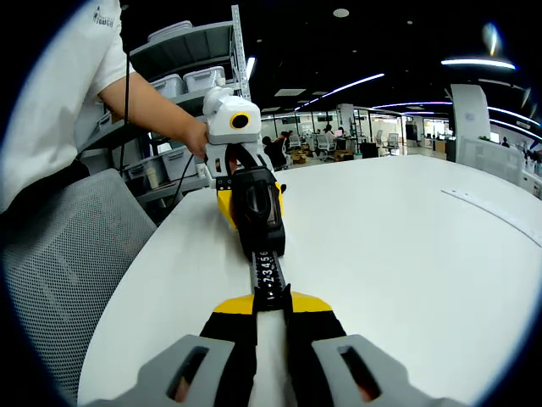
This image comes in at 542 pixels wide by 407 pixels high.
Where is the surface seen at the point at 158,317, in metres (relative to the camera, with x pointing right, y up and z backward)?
(-0.098, -0.092, -0.109)

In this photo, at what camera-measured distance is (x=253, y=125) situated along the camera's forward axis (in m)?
0.226

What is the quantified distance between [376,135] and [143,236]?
621.6cm

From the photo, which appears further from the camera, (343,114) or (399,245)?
(343,114)

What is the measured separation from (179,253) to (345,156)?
4.594 meters

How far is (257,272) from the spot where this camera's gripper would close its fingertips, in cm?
2.4

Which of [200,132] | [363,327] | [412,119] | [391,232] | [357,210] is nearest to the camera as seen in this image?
[363,327]

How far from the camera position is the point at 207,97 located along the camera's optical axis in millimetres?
205

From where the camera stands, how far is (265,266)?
0.146 meters

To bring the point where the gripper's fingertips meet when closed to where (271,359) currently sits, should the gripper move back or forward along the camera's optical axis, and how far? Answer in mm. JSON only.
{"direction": "back", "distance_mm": 47}

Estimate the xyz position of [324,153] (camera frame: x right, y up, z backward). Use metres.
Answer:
(1.516, 1.681, -5.003)

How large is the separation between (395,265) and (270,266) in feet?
0.374

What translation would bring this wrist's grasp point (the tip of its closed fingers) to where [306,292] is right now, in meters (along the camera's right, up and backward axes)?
(0.021, -0.003, -0.002)

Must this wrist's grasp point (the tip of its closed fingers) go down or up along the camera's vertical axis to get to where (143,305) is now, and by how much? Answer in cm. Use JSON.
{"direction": "down", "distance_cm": 3.0}

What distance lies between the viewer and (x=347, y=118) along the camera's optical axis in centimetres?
490.4

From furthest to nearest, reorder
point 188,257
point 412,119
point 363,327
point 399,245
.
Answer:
point 412,119 > point 188,257 > point 399,245 > point 363,327

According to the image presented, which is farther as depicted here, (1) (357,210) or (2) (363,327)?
(1) (357,210)

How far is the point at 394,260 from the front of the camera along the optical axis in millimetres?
134

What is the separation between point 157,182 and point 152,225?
3.481ft

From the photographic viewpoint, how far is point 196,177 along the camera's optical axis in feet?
3.625

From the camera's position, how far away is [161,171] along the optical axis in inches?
46.46

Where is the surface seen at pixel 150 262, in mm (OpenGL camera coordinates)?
(-165, -71, -191)

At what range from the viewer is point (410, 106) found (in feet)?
13.510

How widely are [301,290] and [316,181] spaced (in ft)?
1.082

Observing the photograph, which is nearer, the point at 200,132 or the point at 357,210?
the point at 357,210

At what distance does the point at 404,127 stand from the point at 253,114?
6934 millimetres

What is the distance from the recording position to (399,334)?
0.232 ft
